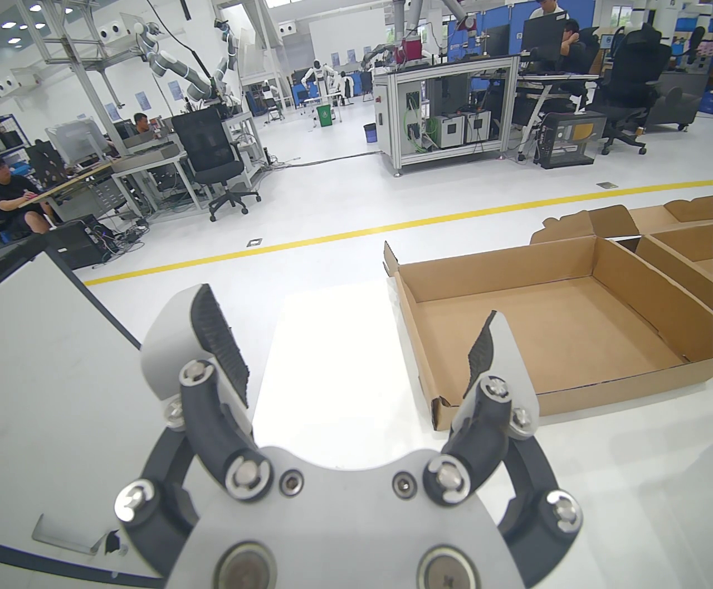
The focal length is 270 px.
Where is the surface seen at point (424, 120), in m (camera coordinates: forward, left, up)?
(2.971, -0.876, 2.012)

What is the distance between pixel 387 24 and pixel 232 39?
9.981 feet

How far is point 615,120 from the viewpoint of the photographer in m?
2.299

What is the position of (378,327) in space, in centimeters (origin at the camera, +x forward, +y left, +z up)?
(41.6, -4.8, -4.7)

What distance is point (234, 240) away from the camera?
2.453 meters

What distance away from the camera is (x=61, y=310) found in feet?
1.341

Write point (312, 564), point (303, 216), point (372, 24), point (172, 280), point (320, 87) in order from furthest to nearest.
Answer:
point (320, 87)
point (372, 24)
point (303, 216)
point (172, 280)
point (312, 564)

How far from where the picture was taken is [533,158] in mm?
2693

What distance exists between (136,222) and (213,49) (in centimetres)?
268.3

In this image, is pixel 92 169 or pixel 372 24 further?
pixel 372 24

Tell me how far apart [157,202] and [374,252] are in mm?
3541

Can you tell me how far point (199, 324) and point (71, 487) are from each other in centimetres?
54.2

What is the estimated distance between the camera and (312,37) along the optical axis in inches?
201.27

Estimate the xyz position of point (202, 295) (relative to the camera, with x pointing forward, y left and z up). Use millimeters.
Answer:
(100, 55, 0)

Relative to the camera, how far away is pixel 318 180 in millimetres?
3320

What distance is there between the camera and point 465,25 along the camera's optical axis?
2484mm

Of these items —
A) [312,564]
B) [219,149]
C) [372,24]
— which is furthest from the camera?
[372,24]

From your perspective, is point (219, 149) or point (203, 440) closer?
point (203, 440)

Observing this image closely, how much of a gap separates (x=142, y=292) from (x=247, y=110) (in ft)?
12.969

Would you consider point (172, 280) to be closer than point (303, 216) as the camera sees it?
Yes

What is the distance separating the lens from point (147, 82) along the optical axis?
3349 millimetres

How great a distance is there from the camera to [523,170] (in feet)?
8.256

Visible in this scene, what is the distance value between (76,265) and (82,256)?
14.2 centimetres
